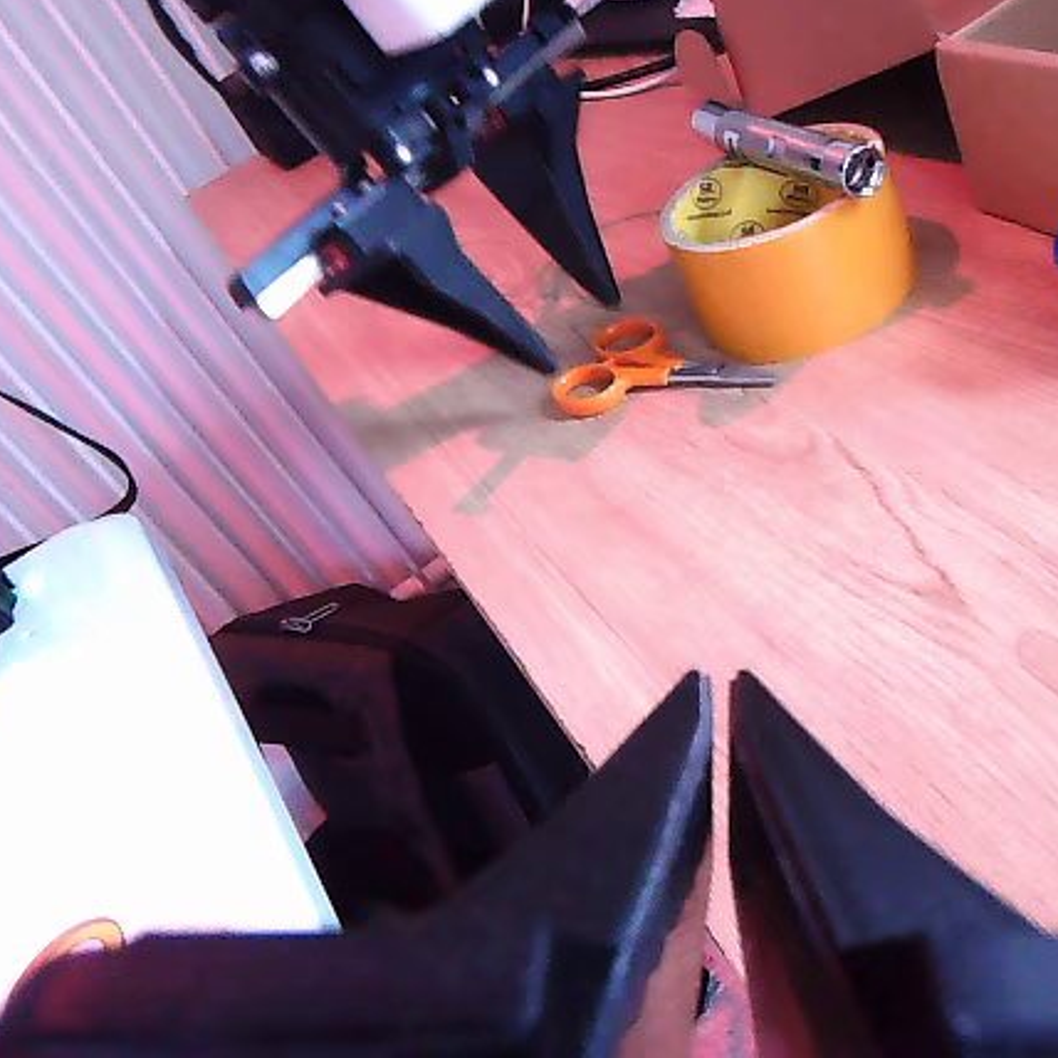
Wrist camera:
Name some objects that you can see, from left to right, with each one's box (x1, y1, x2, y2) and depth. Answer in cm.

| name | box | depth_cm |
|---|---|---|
| orange scissors | [551, 319, 776, 418] | 44.1 |
| orange tape roll | [662, 161, 915, 363] | 38.1 |
| silver flashlight | [692, 101, 887, 198] | 36.7 |

